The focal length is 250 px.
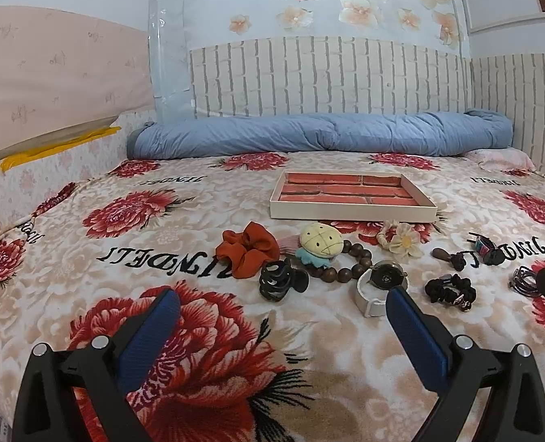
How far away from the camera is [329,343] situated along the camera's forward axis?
0.218 m

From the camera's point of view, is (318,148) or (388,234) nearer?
(388,234)

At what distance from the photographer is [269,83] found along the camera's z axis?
1.304 metres

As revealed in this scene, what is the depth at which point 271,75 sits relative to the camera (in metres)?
1.280

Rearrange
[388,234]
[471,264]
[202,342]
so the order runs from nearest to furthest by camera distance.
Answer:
[202,342] → [471,264] → [388,234]

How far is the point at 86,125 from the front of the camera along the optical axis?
0.794 meters

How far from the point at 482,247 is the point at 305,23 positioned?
4.744 ft

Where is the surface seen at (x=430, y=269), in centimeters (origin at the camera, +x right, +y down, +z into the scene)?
(22.7, 7.1, 30.7)

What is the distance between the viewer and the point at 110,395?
0.044 meters

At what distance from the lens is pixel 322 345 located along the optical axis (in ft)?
0.710

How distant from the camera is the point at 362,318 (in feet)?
0.806

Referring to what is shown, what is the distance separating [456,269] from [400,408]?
0.795ft

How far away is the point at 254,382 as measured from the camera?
18.0 centimetres

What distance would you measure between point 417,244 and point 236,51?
56.32 inches

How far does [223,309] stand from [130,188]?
669 mm

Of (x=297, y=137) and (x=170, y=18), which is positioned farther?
(x=170, y=18)

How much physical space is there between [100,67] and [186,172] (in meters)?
0.731

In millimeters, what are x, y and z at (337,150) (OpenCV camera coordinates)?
(278, -305, 1032)

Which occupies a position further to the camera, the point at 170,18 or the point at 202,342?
the point at 170,18

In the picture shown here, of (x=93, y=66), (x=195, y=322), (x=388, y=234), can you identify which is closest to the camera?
(x=195, y=322)

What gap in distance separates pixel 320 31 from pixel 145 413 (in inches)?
64.55

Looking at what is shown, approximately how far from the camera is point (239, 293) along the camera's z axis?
0.299 m

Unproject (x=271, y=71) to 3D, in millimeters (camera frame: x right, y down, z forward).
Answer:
(-10, -866, 1267)
